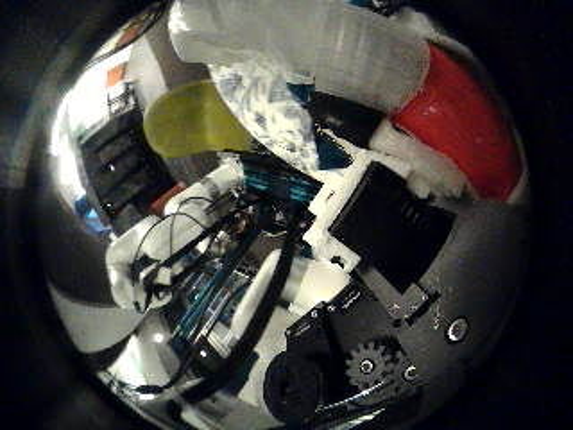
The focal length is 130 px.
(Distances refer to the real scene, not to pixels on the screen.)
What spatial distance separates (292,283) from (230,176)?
454mm

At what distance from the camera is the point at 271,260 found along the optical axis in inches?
9.98

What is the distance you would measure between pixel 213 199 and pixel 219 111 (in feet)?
2.116

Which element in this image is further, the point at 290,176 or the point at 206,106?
the point at 206,106

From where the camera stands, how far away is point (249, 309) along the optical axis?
18.5 centimetres

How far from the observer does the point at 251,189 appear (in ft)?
1.966

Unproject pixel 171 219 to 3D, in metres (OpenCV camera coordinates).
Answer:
(-0.292, 0.019, 0.287)

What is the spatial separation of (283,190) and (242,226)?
25.1cm

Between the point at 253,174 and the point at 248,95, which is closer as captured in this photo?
the point at 248,95

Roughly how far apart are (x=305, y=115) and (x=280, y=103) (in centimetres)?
6.6

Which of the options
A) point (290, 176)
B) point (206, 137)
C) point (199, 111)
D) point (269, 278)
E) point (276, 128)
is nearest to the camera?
point (269, 278)

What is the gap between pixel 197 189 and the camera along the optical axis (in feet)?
1.364

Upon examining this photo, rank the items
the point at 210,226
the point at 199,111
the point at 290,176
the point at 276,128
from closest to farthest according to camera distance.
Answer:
the point at 276,128
the point at 210,226
the point at 290,176
the point at 199,111

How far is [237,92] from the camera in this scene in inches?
10.65

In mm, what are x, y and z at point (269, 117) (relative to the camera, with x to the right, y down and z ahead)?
(-36, -231, 291)

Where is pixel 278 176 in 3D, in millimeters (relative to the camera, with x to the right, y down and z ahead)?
(-22, -130, 487)

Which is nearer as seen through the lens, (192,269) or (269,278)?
(269,278)

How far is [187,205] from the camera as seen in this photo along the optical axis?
34.4 cm

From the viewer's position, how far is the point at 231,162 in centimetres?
51.8

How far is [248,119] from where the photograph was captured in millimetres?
314

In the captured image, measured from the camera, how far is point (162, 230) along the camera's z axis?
25.7cm

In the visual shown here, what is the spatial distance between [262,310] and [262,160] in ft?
1.465

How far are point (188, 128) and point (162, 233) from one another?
0.745m
